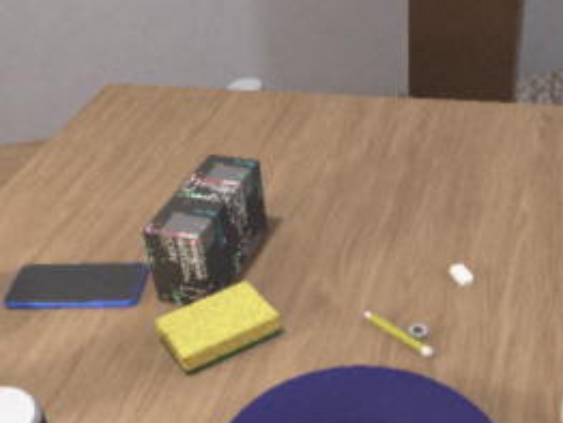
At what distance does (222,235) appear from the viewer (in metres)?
0.859

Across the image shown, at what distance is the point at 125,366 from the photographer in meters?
0.797

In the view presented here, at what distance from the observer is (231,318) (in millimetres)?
800

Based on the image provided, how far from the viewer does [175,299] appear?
2.839ft

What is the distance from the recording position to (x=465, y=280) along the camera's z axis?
2.782 ft

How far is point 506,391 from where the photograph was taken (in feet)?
2.377

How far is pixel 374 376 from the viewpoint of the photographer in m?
0.732

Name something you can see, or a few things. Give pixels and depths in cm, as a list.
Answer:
- box (207, 230): 82.5 cm

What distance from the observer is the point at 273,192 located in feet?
3.406
